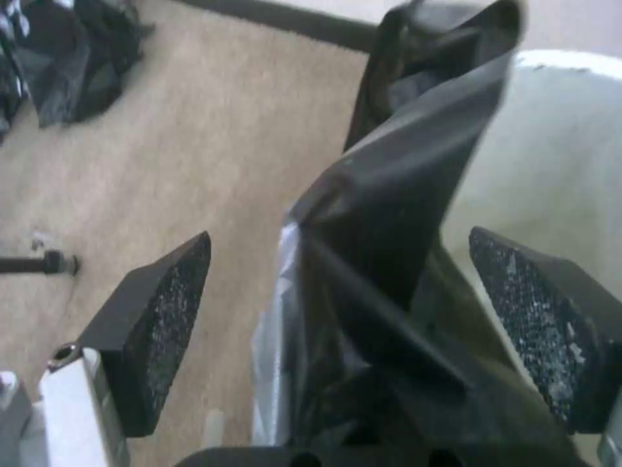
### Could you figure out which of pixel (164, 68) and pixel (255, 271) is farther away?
Pixel (164, 68).

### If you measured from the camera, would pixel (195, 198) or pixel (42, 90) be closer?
Pixel (195, 198).

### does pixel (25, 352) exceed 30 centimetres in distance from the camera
Yes.

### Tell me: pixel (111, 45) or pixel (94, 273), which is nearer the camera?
Pixel (94, 273).

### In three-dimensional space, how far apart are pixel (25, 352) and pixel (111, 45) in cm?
56.2 centimetres.

